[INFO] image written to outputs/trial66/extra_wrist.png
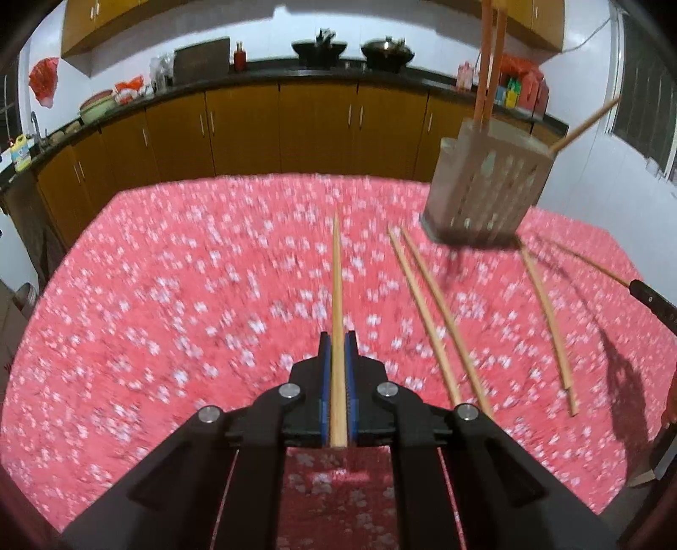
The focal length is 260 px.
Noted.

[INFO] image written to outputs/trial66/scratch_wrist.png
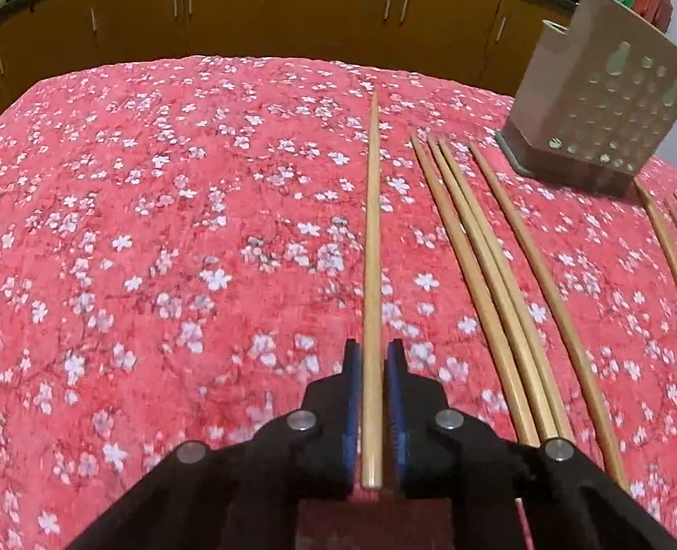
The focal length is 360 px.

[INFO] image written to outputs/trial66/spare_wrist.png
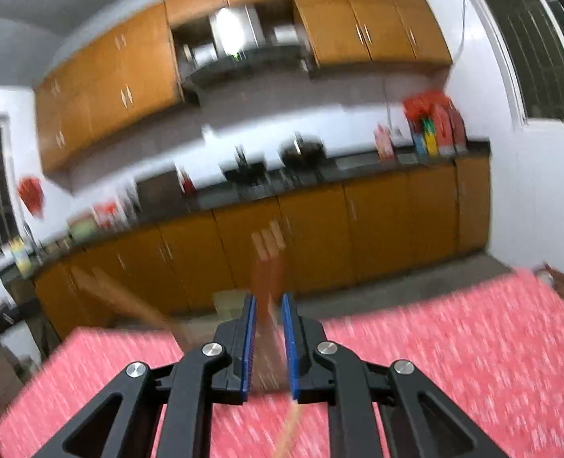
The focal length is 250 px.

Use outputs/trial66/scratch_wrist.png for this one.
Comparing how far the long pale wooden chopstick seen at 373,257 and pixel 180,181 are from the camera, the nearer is the long pale wooden chopstick seen at 373,257.
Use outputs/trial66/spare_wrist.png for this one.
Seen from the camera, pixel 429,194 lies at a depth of one thousand three hundred fifty-five millimetres.
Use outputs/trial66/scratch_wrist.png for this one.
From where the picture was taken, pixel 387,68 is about one thousand one hundred eighty-six millimetres away.
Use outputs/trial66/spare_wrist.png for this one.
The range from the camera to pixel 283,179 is one thousand five hundred thirty-nine millimetres.
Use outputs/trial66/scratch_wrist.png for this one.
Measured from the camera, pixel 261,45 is one thousand ninety-four millimetres away.
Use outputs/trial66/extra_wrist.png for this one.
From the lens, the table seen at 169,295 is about two hundred four millimetres away.
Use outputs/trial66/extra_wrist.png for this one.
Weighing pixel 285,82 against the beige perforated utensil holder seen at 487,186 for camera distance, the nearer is the beige perforated utensil holder seen at 487,186.
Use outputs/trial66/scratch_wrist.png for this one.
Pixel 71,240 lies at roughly one hundred forty-eight millimetres from the camera.
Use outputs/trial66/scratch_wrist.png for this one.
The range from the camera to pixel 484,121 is two hundred sixty-four millimetres.
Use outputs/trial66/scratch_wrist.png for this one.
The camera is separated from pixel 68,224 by one hundred fifty-three millimetres.
